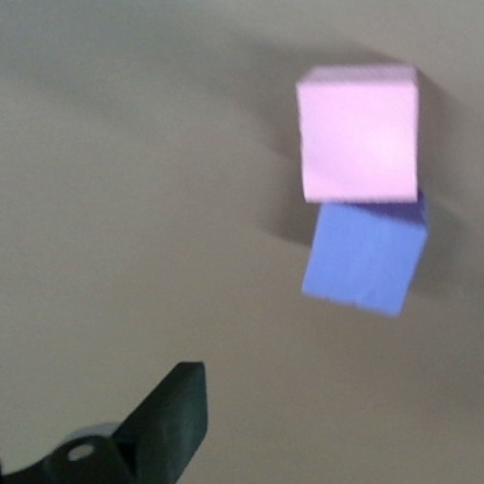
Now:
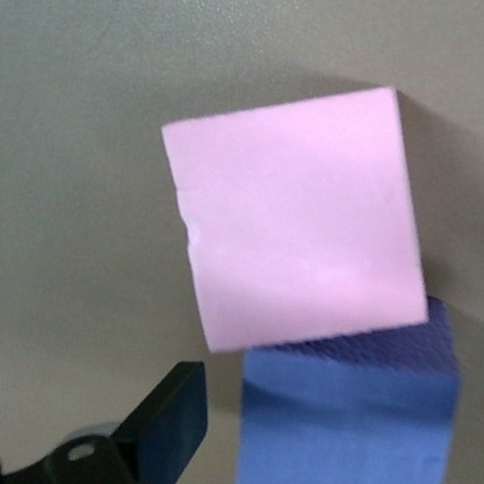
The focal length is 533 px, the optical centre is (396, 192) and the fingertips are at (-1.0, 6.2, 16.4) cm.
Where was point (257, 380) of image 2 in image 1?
[326, 217]
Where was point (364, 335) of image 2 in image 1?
[384, 203]
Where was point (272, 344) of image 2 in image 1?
[337, 201]
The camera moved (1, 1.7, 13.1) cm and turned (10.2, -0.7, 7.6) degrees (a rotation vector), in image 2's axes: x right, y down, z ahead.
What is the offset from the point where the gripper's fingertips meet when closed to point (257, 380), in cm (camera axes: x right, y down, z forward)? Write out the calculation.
Match in image 1: (326, 217)
Lens distortion: small
Corrected for the turn = (326, 217) rotated by (-10.2, 0.7, -7.6) degrees = (341, 322)
Disparity in x = 341 − 257 = 84 px
Pixels from centre = 341 − 396 = -55 px
Depth = (focal length × move right − pixels from centre × move ahead) / disparity = (533 × 1 − (-55) × 13.1) / 84 = (533 − (-720.5)) / 84 = 1253.5 / 84 = 14.9 cm
Right of the camera = (x − centre x) × depth / focal length = (257 − 396) × 14.9 / 533 = -3.9 cm
Down from the camera = (y − centre y) × depth / focal length = (380 − 192) × 14.9 / 533 = 5.3 cm
Offset = (right, down, depth) − fingertips = (-3.9, 5.3, 14.9) − (-1.0, 6.2, 16.4) = (-2.9, -0.9, -1.5) cm
If I closed now, would that point be between the fingertips? maybe
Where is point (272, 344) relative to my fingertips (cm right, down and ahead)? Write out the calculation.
Match in image 1: (337, 201)
Lens distortion: small
Corrected for the turn = (337, 201) rotated by (-10.2, 0.7, -7.6) degrees = (351, 304)
Disparity in x = 351 − 272 = 79 px
Pixels from centre = 351 − 396 = -45 px
Depth = (focal length × move right − pixels from centre × move ahead) / disparity = (533 × 1 − (-45) × 13.1) / 79 = (533 − (-589.5)) / 79 = 1122.5 / 79 = 14.2 cm
Right of the camera = (x − centre x) × depth / focal length = (272 − 396) × 14.2 / 533 = -3.3 cm
Down from the camera = (y − centre y) × depth / focal length = (344 − 192) × 14.2 / 533 = 4.0 cm
Offset = (right, down, depth) − fingertips = (-3.3, 4.0, 14.2) − (-1.0, 6.2, 16.4) = (-2.3, -2.2, -2.2) cm
If I closed now, would that point be between the fingertips? no
